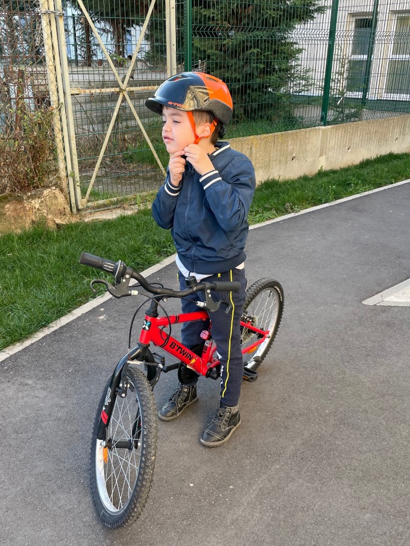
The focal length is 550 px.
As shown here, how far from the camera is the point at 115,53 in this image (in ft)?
22.6

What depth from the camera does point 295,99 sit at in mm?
8829

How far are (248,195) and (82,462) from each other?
5.50 feet

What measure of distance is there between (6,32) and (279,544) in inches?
210

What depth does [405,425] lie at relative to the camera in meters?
3.26

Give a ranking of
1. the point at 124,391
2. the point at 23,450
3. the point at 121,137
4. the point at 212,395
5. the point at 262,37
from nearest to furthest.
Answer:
1. the point at 124,391
2. the point at 23,450
3. the point at 212,395
4. the point at 121,137
5. the point at 262,37

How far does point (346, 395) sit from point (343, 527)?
3.64 feet

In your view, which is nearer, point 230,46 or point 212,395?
point 212,395

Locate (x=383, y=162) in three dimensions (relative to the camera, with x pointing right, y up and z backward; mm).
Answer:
(3289, 2037, -10383)

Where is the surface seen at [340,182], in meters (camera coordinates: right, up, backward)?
(2.13, 1.43, -8.81)

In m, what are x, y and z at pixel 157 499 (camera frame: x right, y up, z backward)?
(-0.23, -1.12, -2.69)

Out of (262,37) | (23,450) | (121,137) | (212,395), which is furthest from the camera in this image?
(262,37)

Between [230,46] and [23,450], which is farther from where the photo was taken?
[230,46]

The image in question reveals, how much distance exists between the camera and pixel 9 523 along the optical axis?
8.36 ft

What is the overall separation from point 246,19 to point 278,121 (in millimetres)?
1528

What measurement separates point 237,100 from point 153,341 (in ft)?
20.5

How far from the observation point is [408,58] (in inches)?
430

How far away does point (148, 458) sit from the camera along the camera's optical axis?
91.9 inches

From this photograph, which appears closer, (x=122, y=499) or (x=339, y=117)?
(x=122, y=499)

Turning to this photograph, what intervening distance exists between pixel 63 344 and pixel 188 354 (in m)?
1.53

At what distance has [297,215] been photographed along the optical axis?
24.4 ft

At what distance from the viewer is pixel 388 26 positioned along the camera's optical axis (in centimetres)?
1020

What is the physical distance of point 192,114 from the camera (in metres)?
2.42
